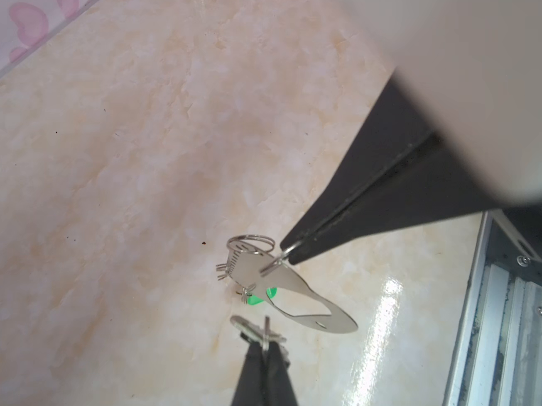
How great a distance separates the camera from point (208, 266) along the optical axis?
0.33 m

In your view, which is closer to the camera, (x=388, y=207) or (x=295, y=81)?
(x=388, y=207)

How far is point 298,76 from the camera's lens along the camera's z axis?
1.496ft

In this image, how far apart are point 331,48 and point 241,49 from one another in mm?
156

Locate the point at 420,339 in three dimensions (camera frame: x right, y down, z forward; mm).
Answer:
(165, 143, 320)

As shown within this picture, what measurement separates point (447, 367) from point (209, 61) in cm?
50.3

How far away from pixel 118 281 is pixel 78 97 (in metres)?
0.27

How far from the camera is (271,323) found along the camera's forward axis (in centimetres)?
31.2

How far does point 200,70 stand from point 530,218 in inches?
17.68

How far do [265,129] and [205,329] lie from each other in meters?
0.26

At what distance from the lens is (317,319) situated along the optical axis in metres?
0.32

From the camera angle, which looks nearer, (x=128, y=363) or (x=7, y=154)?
(x=128, y=363)

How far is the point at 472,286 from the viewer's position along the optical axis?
13.72 inches

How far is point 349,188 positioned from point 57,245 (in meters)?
0.36

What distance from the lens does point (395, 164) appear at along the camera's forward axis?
0.272 feet

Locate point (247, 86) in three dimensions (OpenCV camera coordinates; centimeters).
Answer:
(-3.9, -17.4, 43.9)

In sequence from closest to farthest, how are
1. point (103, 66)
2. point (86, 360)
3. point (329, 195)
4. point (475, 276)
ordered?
point (329, 195), point (86, 360), point (475, 276), point (103, 66)

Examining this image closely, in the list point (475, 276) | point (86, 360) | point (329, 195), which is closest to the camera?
point (329, 195)

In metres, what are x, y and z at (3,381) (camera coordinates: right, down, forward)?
(-0.265, 0.165, 0.269)

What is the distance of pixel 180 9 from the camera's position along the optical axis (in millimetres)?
495

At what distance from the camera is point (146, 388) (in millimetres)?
278

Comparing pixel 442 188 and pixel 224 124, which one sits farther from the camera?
pixel 224 124

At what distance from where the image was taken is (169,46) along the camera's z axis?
458mm
